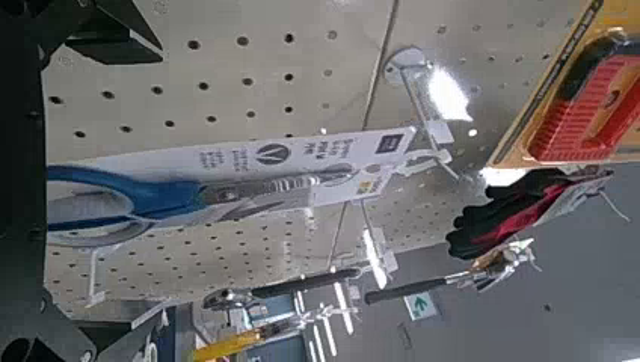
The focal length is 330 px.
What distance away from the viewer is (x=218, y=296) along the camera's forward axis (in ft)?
0.962

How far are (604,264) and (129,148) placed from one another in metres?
1.861

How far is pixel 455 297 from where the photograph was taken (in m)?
2.346

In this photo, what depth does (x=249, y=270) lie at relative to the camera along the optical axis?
477 millimetres

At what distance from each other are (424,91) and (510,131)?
0.277ft

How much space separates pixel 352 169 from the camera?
191 millimetres

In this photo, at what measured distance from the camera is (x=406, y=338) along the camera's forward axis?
114.93 inches

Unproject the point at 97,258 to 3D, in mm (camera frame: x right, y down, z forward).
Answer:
(-234, 77, 339)

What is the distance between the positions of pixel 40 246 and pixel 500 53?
0.307 m

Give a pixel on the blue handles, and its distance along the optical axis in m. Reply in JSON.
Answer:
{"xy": [91, 196], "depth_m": 0.157}

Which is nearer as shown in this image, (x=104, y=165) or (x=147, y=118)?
(x=104, y=165)

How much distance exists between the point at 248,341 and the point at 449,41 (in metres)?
0.419

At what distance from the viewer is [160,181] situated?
0.530 feet

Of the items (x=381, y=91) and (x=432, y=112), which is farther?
(x=432, y=112)

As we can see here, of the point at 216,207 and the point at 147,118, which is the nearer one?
the point at 216,207

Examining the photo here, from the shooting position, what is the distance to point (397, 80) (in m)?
0.257

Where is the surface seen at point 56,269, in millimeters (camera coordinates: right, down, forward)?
(-277, 88, 339)

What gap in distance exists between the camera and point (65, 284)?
14.45 inches

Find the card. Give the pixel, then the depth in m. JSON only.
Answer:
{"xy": [310, 156], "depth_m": 0.170}
